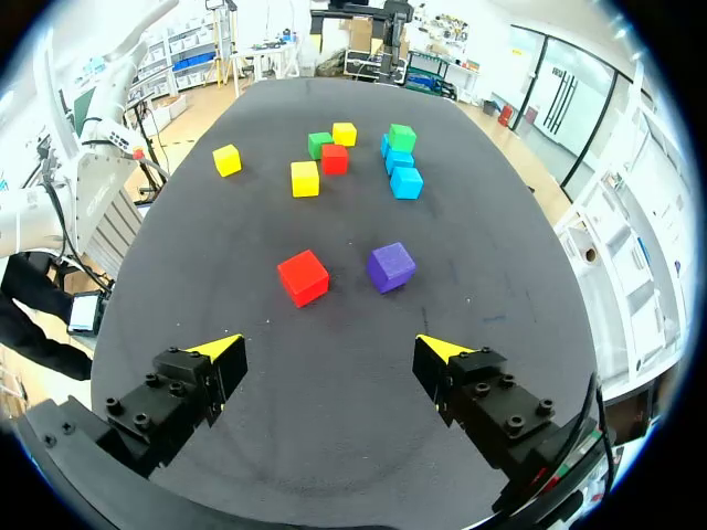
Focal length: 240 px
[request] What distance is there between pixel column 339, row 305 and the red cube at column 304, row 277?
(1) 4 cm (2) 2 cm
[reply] 1
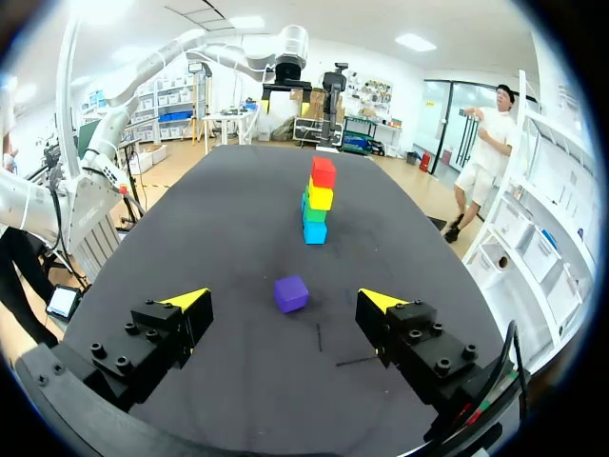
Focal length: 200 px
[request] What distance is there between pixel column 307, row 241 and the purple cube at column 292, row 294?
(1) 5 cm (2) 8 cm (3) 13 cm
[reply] 3
